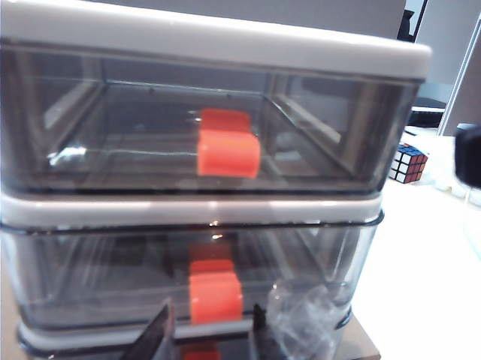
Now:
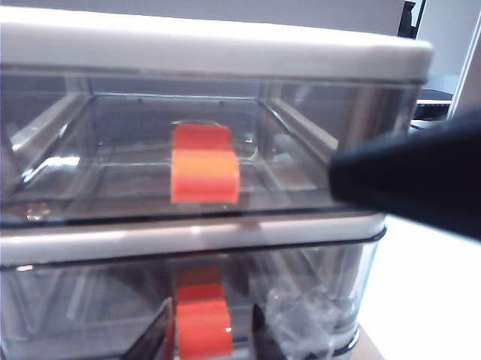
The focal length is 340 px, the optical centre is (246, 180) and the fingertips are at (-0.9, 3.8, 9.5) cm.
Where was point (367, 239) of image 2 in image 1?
[365, 223]
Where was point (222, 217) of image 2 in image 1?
[236, 195]
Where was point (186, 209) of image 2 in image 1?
[203, 186]
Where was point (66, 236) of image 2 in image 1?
[91, 204]
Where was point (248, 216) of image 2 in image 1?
[260, 195]
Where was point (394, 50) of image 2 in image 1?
[395, 50]
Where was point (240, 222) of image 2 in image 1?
[253, 200]
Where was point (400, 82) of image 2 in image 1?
[402, 80]
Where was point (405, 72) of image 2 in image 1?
[406, 70]
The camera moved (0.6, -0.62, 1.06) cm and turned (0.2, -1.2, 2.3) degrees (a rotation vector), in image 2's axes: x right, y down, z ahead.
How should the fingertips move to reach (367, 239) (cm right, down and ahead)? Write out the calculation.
In image 1: (365, 223)
Lens distortion: small
Corrected for the turn = (365, 223) rotated by (-0.2, 1.2, -2.3) degrees = (375, 220)
Disparity in y = 220 - 239 = -19 px
Pixels from centre = 220 - 180 = 40 px
Depth = (focal length * move down - pixels from centre * move ahead) / disparity = (340 * (-0.62) - 40 * 1.06) / (-19) = (-210.8 - 42.4) / (-19) = -253.2 / (-19) = 13.3 cm
Right of the camera = (x - centre x) * depth / focal length = (367 - 246) * 13.3 / 340 = 4.7 cm
Down from the camera = (y - centre y) * depth / focal length = (239 - 180) * 13.3 / 340 = 2.3 cm
Offset = (right, down, depth) - fingertips = (4.7, 2.3, 13.3) - (-0.9, 3.8, 9.5) = (5.6, -1.5, 3.8) cm
Would the fingertips close on that exact spot? no
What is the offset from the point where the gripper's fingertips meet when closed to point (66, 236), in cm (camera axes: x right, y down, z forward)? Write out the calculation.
In image 1: (91, 204)
Lens distortion: small
Corrected for the turn = (91, 204) rotated by (-0.2, 1.2, -2.3) degrees = (101, 211)
Disparity in x = 101 - 66 = 35 px
Pixels from centre = 101 - 246 = -145 px
Depth = (focal length * move right - pixels from centre * move ahead) / disparity = (340 * 0.6 - (-145) * 1.06) / 35 = (204 - (-153.7)) / 35 = 357.7 / 35 = 10.2 cm
Right of the camera = (x - centre x) * depth / focal length = (66 - 246) * 10.2 / 340 = -5.4 cm
Down from the camera = (y - centre y) * depth / focal length = (236 - 180) * 10.2 / 340 = 1.7 cm
Offset = (right, down, depth) - fingertips = (-5.4, 1.7, 10.2) - (-0.9, 3.8, 9.5) = (-4.5, -2.1, 0.7) cm
Would the fingertips close on that exact spot? no
